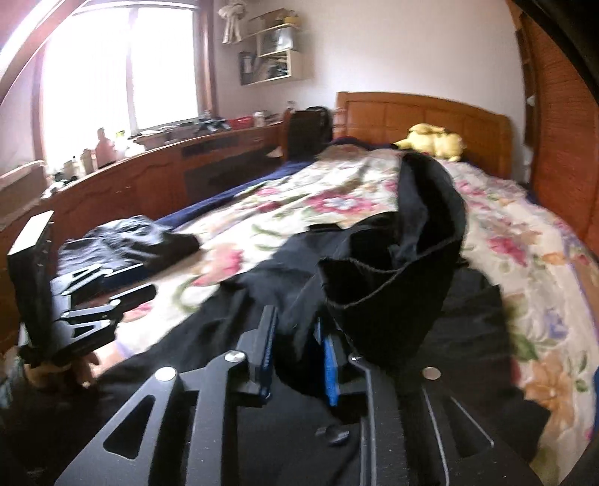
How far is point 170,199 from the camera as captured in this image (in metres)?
1.04

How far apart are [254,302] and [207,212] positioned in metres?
0.45

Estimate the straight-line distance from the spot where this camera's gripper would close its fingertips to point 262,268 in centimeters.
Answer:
21.5

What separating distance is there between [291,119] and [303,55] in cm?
109.0

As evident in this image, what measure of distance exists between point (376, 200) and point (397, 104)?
48.87 inches

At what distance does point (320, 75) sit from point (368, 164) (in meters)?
1.11

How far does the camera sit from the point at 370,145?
1.40 metres

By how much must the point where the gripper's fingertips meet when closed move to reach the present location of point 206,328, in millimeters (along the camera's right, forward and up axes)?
(-98, 98, -43)

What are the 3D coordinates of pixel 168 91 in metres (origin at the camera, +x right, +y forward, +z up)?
(-0.952, 1.204, 1.204)

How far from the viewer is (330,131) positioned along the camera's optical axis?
66.13 inches

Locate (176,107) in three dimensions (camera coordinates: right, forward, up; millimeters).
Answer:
(-908, 1322, 1106)

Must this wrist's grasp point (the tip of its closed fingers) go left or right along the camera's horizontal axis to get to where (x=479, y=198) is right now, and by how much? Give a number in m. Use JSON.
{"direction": "right", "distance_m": 0.767}

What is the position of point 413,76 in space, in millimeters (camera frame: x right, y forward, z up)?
(879, 1188, 1336)

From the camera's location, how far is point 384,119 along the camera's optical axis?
1.42m

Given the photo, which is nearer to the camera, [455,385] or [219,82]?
[455,385]

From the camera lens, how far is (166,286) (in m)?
0.34

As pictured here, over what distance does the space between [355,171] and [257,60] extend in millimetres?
1531

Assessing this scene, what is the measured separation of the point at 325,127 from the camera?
1.61 m

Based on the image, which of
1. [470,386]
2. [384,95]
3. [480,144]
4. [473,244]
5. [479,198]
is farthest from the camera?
[384,95]

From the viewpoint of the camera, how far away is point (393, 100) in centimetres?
133.2

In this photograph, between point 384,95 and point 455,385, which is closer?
point 455,385

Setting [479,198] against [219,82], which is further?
[219,82]

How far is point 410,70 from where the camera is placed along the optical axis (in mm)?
1173

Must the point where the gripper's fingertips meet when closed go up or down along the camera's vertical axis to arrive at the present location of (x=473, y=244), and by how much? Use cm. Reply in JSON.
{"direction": "up", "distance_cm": 5.8}

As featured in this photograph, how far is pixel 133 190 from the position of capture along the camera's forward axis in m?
0.84

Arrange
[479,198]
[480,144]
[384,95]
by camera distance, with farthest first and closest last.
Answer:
[384,95], [480,144], [479,198]

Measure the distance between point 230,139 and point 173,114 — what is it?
0.59 m
